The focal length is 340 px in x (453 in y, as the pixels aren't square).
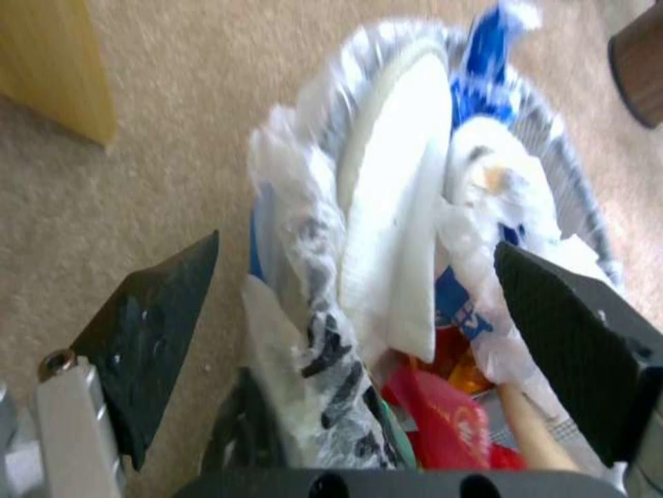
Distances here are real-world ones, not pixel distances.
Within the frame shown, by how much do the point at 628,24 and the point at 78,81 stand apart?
1410 millimetres

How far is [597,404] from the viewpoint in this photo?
8.0 centimetres

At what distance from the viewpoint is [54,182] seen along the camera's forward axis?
0.349 m

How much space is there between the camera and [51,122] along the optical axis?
1.186 ft

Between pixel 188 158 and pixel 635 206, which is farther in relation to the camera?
pixel 635 206

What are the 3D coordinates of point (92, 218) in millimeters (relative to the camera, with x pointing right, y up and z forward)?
(-253, 26, 356)

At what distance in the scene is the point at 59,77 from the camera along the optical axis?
0.305 meters

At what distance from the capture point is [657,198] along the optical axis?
2.768 feet

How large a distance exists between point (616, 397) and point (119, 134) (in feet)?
1.501

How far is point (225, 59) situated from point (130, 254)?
0.812 ft

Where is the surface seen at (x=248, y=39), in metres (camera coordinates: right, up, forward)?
(-0.124, 0.241, 0.510)

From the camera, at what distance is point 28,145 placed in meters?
0.347

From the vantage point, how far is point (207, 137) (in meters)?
0.437

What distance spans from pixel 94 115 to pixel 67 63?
5.2cm

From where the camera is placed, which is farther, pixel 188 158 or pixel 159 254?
pixel 188 158

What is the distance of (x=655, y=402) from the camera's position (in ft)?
0.229

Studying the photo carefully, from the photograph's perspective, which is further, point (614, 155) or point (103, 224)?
point (614, 155)

